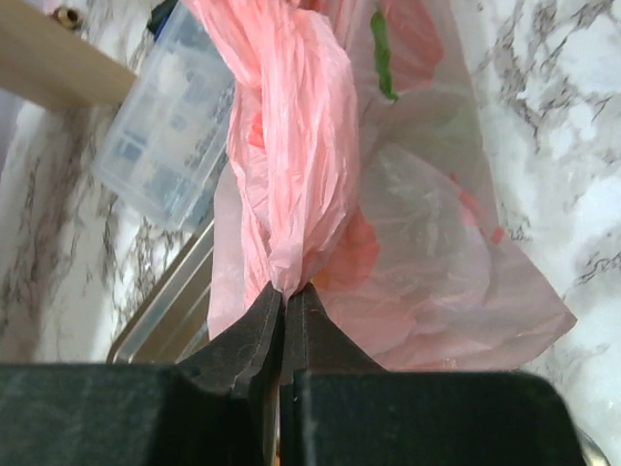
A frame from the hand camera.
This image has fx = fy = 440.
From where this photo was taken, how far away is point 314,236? Maybe 12.7 centimeters.
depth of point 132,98 The depth is 42.8 centimeters.
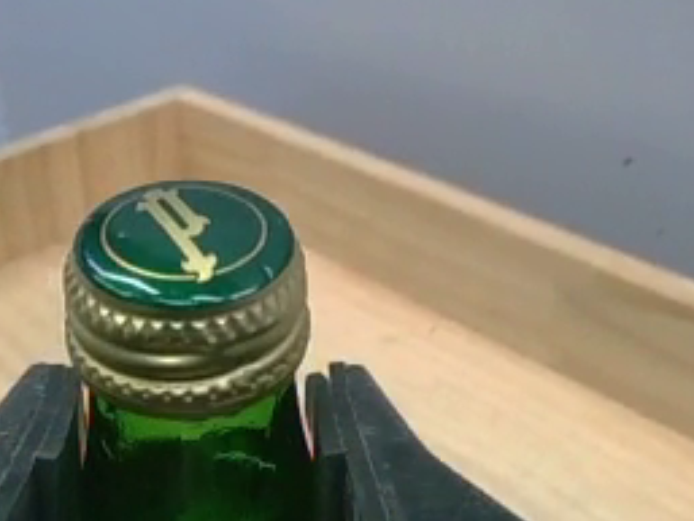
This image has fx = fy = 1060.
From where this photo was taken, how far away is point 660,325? Maybe 37.9 centimeters.
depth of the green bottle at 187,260 The depth is 11.7 centimeters.
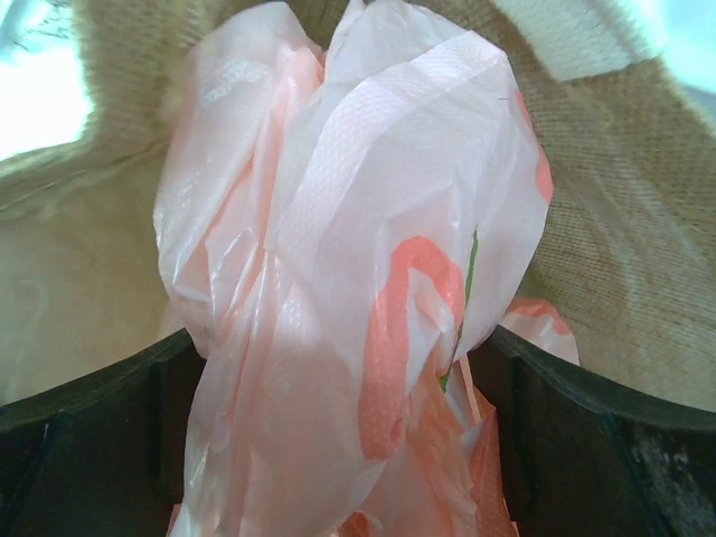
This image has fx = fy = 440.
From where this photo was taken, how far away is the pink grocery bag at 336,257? Maybe 8.4 centimeters.
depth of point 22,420 The depth is 6.8 centimeters.
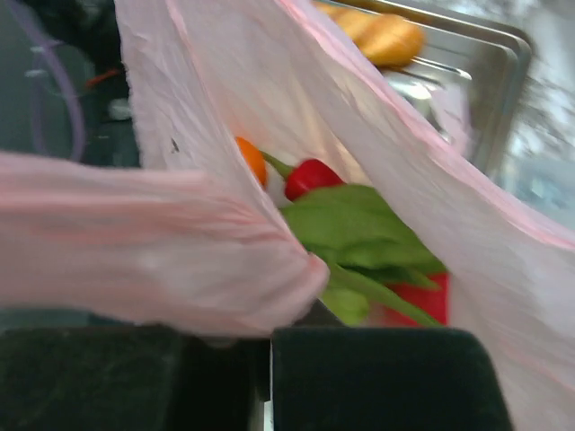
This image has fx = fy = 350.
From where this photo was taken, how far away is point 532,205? Maybe 37.0 centimeters.
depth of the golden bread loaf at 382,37 The depth is 39.2 centimeters.
